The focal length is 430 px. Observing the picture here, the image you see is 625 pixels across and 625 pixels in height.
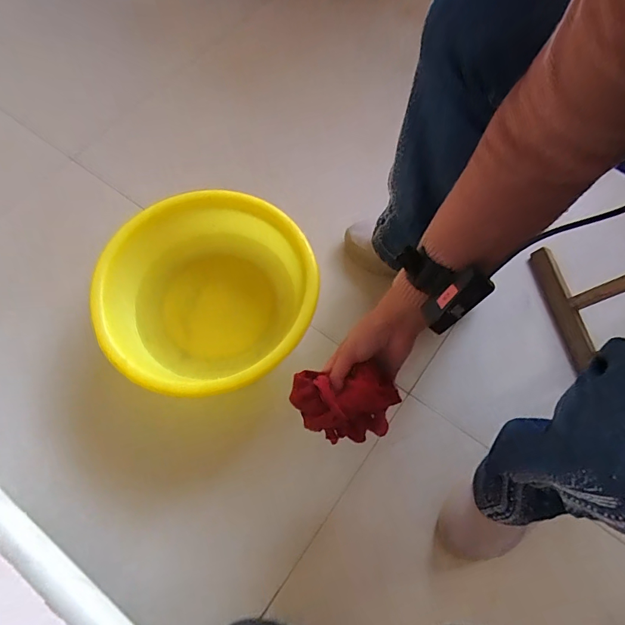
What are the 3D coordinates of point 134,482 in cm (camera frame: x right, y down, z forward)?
(-27.2, 26.0, 65.1)

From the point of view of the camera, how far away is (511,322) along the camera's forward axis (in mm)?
697

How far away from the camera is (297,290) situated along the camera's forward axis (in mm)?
719

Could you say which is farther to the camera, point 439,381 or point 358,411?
point 439,381

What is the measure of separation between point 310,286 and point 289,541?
1.221 ft

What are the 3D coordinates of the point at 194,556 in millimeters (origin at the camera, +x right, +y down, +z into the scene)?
(-170, 351, 614)

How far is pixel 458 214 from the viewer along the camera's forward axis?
1.359ft

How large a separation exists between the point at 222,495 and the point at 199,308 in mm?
300

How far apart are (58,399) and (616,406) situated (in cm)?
72.0

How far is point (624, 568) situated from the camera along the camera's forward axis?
24.69 inches

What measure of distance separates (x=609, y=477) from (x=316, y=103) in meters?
1.370

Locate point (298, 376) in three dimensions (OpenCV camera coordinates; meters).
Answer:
(-0.017, 0.079, 0.526)

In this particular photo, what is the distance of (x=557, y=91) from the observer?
291mm

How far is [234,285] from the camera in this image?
2.414ft

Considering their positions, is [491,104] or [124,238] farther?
[124,238]

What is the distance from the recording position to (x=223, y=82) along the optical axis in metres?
1.249

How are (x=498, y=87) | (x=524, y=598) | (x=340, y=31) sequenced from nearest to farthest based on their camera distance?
(x=498, y=87)
(x=524, y=598)
(x=340, y=31)

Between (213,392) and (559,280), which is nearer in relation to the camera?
(213,392)

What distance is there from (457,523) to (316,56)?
132.2 centimetres

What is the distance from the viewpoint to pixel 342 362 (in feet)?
1.608

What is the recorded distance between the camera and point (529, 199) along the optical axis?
36.8 cm

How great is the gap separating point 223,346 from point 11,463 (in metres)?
0.342

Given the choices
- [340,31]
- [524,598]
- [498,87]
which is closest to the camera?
[498,87]
